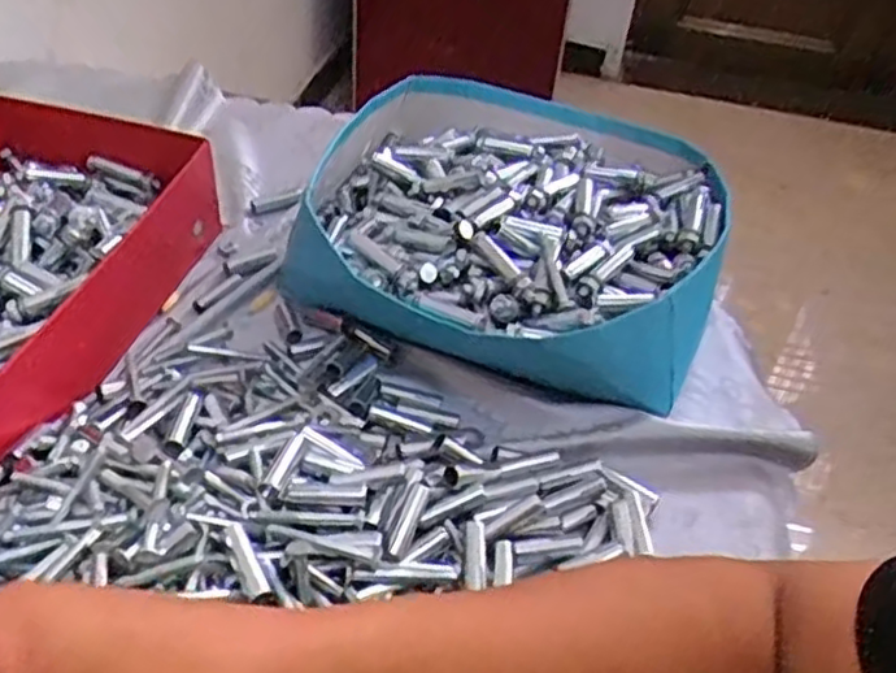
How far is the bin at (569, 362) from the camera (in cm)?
60.6
